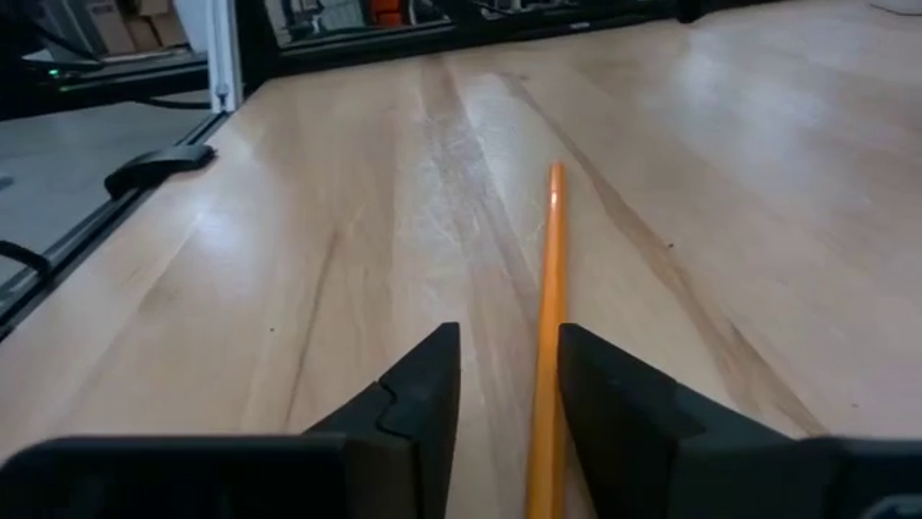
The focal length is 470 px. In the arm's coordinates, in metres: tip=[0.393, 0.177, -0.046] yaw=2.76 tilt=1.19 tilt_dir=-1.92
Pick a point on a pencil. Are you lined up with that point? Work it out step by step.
Pencil: at (551, 289)
Going straight down, the gripper lands at: (507, 372)
Gap right in the picture ≈ 0.015 m
Gap up in the picture ≈ 0.027 m
Picture right, in the arm's axes = (cos(yaw), sin(yaw)) = (cos(2.76), sin(2.76)) = (-0.928, 0.372)
Picture up, in the arm's axes = (-sin(yaw), cos(yaw)) = (-0.372, -0.928)
Move = gap right · picture right + gap up · picture up = 0.015 · (-0.928, 0.372) + 0.027 · (-0.372, -0.928) = (-0.024, -0.019) m
New position = tip + move = (0.393, 0.177) + (-0.024, -0.019) = (0.369, 0.158) m
Distance to move = √((-0.024)² + (-0.019)²) = 0.031 m
Lined up (within 0.02 m)? 0.031 ≥ 0.02, so no
